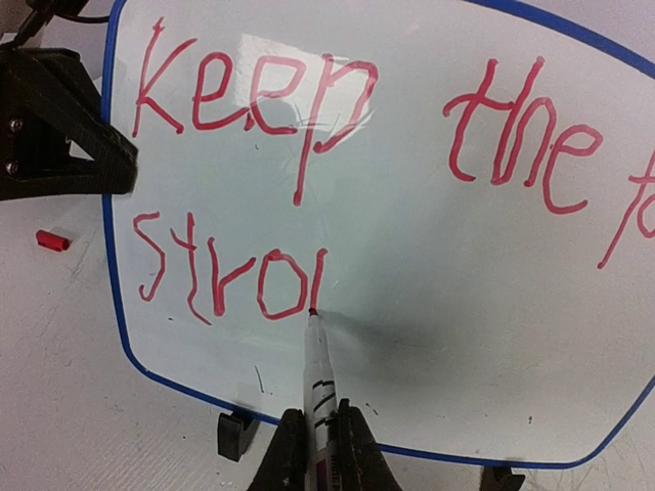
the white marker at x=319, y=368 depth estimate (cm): 11
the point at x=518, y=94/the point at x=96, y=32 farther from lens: point at x=96, y=32
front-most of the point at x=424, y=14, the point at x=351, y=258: point at x=424, y=14
